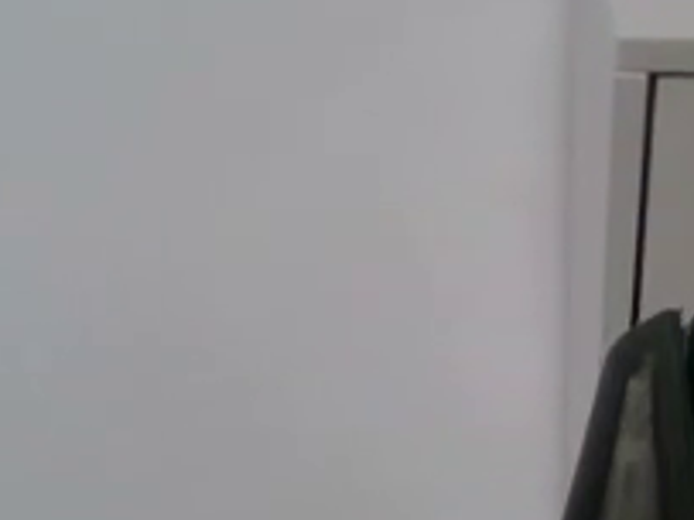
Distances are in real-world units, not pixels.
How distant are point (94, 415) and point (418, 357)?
195mm

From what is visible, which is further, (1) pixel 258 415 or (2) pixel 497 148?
(1) pixel 258 415

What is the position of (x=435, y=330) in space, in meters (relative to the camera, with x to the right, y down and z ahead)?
(0.050, 0.038, 0.625)

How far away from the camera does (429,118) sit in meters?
0.551

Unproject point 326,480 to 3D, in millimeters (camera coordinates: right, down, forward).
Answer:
(-12, 137, 708)

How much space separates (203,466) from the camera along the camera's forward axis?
0.709 metres

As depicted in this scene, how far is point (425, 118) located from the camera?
55.1cm

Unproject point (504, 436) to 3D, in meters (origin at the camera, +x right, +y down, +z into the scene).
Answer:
(0.094, 0.105, 0.667)

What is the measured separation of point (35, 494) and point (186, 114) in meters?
0.295

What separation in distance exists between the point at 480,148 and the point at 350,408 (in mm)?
192

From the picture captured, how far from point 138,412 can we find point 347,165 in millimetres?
213

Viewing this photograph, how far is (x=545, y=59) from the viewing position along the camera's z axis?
524 millimetres

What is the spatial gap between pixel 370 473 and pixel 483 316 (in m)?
0.146

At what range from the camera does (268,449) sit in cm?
69.5

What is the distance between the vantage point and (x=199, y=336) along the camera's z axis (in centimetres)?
64.7

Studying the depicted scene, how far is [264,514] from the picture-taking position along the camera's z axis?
731mm

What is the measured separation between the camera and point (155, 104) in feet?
1.874

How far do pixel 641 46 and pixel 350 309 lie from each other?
0.389m

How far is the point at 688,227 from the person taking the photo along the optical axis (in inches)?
10.85
